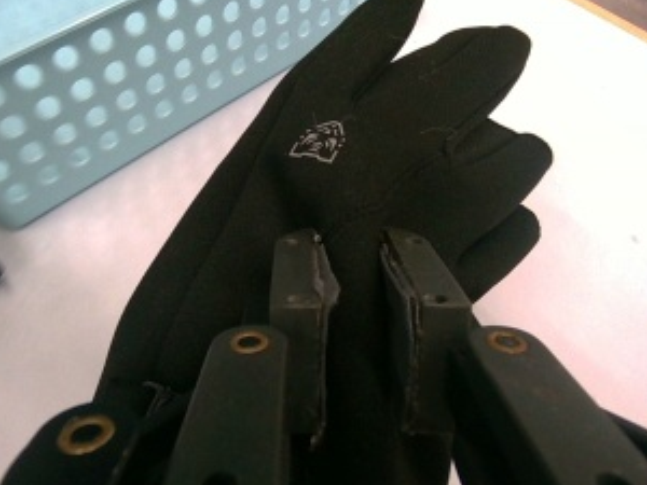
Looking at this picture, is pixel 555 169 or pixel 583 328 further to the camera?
pixel 555 169

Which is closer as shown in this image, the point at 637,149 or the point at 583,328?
the point at 583,328

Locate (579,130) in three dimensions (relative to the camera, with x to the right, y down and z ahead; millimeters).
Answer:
(135, -59, 251)

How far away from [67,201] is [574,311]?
9.27 inches

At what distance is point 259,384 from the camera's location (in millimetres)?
60

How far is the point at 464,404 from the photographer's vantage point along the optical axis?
0.07 metres

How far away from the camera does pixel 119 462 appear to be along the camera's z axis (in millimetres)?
52

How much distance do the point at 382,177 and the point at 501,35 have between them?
0.204 feet

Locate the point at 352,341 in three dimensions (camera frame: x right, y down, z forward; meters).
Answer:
(0.005, 0.017, 0.083)

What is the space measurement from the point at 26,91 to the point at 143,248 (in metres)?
0.08

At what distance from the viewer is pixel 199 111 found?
24.1 cm

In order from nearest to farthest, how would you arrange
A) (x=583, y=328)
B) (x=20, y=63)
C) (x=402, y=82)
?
(x=402, y=82) → (x=20, y=63) → (x=583, y=328)

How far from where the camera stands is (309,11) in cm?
24.5

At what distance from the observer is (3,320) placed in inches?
7.55

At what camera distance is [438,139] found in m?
0.10

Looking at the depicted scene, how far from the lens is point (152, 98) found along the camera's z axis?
21.3cm

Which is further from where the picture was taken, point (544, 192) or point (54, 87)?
point (544, 192)

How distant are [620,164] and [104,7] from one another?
24.6 centimetres

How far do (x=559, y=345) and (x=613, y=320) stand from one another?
0.091 feet

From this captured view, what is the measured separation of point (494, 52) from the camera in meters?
0.12

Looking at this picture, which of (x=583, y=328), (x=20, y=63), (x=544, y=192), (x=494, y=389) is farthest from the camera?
(x=544, y=192)

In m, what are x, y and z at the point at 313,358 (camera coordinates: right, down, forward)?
(-0.002, 0.018, 0.074)

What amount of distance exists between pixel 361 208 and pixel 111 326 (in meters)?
0.14
